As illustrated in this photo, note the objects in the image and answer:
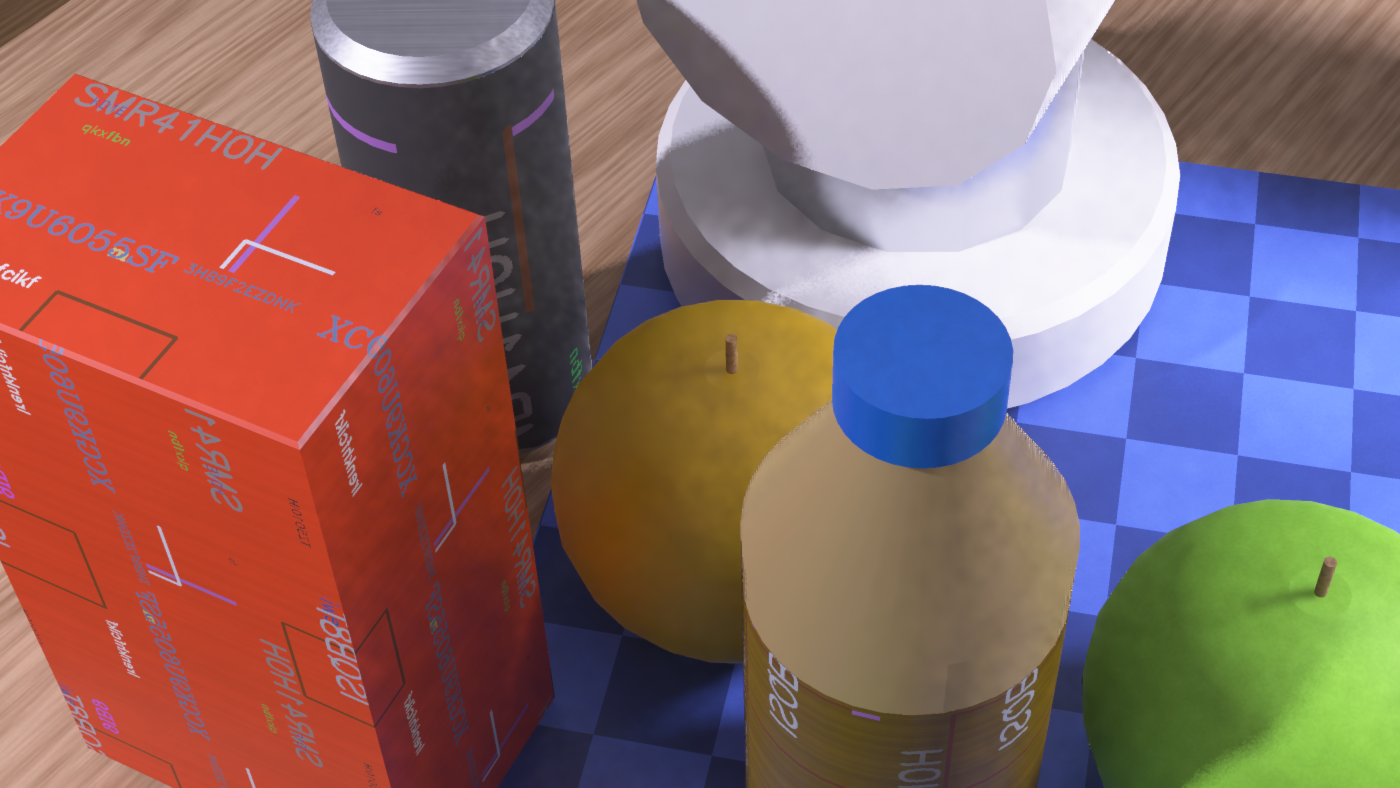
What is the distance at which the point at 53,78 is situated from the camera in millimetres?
651

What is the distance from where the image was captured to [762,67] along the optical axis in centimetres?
49.4

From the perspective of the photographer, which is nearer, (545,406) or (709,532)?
(709,532)

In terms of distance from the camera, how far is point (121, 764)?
1.622 feet

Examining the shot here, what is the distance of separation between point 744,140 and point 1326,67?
0.621 ft

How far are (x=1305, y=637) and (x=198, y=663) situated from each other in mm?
219

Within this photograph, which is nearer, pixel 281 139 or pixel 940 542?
pixel 940 542

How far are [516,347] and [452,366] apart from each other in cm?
12.6

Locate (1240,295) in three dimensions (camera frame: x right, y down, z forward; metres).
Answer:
(0.146, -0.027, 0.579)

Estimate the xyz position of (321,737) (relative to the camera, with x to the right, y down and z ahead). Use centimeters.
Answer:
(-7.6, 6.9, 42.8)

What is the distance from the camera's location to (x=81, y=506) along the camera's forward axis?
0.402 m

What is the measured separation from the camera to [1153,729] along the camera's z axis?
0.426 meters

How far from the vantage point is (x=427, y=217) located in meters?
0.380

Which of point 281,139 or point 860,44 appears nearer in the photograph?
point 860,44

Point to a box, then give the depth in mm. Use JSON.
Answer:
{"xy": [259, 458], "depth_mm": 356}

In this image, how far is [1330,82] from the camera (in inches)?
24.98

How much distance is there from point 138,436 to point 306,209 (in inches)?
1.96

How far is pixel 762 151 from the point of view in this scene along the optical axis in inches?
22.45
